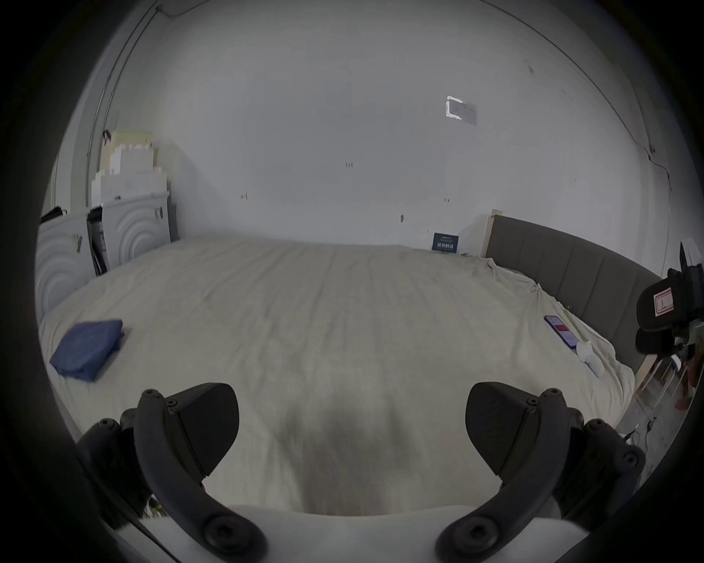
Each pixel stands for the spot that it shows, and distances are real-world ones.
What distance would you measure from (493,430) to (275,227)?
1314mm

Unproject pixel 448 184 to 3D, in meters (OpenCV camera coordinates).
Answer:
(0.582, -0.596, 1.095)

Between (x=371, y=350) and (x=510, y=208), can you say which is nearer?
(x=371, y=350)

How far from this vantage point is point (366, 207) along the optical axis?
1.158 meters

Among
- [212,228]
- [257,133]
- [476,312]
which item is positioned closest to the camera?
[476,312]

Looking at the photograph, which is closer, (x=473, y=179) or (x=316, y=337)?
(x=316, y=337)

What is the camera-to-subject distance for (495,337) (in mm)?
424

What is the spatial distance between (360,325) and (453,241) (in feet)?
3.509

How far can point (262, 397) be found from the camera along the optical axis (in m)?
0.253

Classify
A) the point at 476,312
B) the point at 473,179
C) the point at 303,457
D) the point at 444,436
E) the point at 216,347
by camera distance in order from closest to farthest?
the point at 303,457, the point at 444,436, the point at 216,347, the point at 476,312, the point at 473,179

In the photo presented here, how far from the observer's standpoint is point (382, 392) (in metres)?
0.291

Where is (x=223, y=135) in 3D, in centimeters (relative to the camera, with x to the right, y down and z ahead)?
(-82.7, -93.9, 93.5)

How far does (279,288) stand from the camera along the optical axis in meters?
0.560

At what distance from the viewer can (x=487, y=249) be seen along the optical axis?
3.722ft

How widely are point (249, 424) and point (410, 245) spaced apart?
1218 mm

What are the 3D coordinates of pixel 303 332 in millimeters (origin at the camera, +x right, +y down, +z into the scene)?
(-99, 101, 404)

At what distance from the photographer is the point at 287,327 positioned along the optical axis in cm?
41.0

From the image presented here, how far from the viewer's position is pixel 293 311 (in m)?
0.464

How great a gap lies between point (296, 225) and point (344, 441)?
1.166m

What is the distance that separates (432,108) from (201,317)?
1489 millimetres

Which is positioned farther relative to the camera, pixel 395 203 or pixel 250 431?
pixel 395 203

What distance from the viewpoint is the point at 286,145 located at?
3.289 ft

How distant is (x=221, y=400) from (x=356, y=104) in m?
1.364
